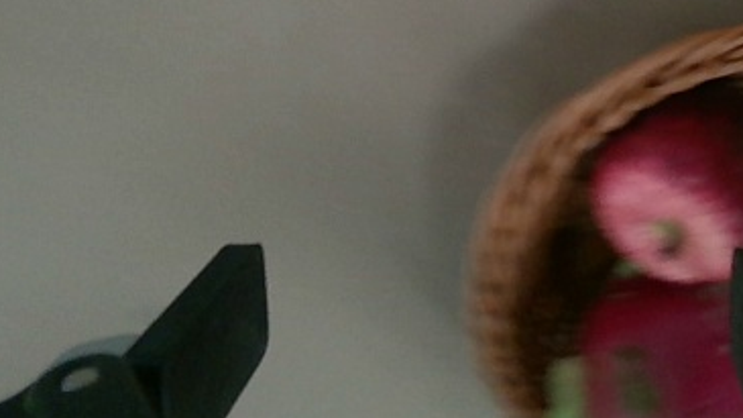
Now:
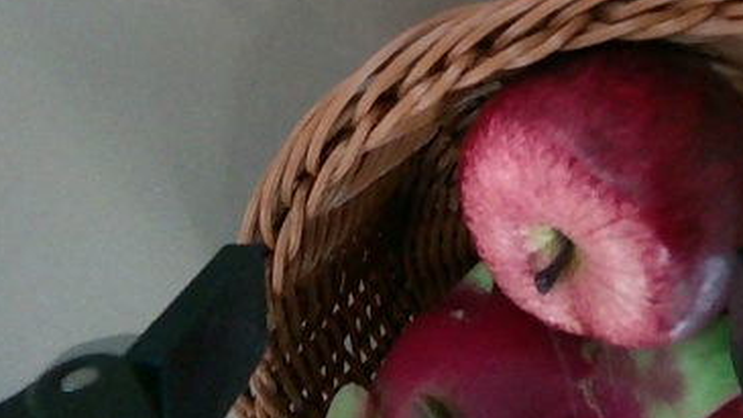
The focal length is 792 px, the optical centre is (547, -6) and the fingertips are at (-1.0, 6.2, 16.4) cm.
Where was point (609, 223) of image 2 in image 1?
[693, 207]
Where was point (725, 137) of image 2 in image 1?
out of view
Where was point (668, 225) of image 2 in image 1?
[730, 198]
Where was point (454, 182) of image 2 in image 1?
[592, 209]
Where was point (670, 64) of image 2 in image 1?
[709, 97]
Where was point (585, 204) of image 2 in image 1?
[675, 201]
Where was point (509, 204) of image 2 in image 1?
[629, 214]
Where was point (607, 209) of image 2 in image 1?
[689, 199]
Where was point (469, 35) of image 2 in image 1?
[578, 118]
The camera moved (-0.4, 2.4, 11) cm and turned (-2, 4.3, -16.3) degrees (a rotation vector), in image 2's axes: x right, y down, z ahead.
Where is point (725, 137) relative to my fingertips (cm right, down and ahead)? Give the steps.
Same point in image 1: out of view, so can't triangulate
Estimated depth: about 19.0 cm
Right of the camera = (x - centre x) * depth / focal length = (725 - 547) * 19.0 / 792 = 4.3 cm
Down from the camera = (y - centre y) * depth / focal length = (137 - (-6)) * 19.0 / 792 = 3.4 cm
Offset = (right, down, depth) - fingertips = (4.3, 3.4, 19.0) - (-1.0, 6.2, 16.4) = (5.3, -2.8, 2.6) cm
Between the fingers? no
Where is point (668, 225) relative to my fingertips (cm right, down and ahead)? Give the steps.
Same point in image 1: (730, 198)
Lens distortion: small
With the camera's turn undone = (730, 198) rotated by (2, -4.3, 16.3) degrees = (609, 201)
Parallax in x = 609 - 668 = -59 px
Pixels from centre = 609 - 547 = 62 px
Depth = (focal length * move right - pixels from centre * move ahead) / parallax = (792 * (-0.4) - 62 * 11) / (-59) = (-316.8 - 682) / (-59) = -998.8 / (-59) = 16.9 cm
Right of the camera = (x - centre x) * depth / focal length = (668 - 547) * 16.9 / 792 = 2.6 cm
Down from the camera = (y - centre y) * depth / focal length = (225 - (-6)) * 16.9 / 792 = 4.9 cm
Offset = (right, down, depth) - fingertips = (2.6, 4.9, 16.9) - (-1.0, 6.2, 16.4) = (3.6, -1.3, 0.5) cm
Between the fingers? maybe
